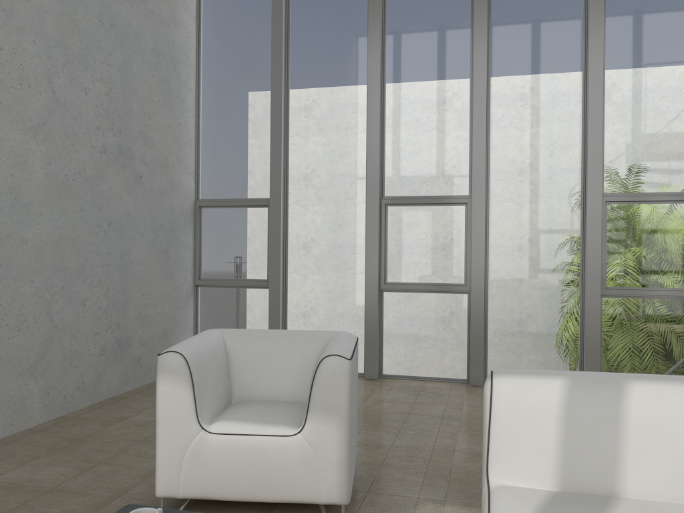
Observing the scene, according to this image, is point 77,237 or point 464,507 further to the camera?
point 77,237

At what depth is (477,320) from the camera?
502 centimetres

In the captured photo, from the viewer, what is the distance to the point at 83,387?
4.20m

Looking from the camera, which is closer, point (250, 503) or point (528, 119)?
point (250, 503)

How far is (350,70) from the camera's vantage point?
5.40 meters

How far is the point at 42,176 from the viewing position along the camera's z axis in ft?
12.4

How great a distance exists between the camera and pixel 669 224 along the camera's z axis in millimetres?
4763

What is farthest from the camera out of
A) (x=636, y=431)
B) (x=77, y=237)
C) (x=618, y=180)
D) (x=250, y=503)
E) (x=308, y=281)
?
(x=308, y=281)

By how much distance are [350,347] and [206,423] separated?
696mm

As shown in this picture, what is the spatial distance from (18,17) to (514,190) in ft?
12.6

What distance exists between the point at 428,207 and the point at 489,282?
0.84 metres

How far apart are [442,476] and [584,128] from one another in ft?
10.7

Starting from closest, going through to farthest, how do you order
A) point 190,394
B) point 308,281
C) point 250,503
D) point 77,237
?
point 190,394 → point 250,503 → point 77,237 → point 308,281

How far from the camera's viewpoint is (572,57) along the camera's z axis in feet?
16.2

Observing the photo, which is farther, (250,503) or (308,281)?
(308,281)

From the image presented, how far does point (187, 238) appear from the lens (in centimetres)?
561

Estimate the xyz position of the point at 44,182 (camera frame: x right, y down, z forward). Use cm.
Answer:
(-192, -48, 381)

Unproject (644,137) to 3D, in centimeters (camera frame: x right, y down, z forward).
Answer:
(245, -97, 480)

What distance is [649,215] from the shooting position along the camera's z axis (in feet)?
15.7

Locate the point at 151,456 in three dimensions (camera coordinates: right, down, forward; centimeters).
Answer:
(-103, 108, 321)

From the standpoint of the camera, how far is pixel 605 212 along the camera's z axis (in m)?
4.88

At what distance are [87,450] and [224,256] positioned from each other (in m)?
2.66

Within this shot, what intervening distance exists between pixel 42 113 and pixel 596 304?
4.30m
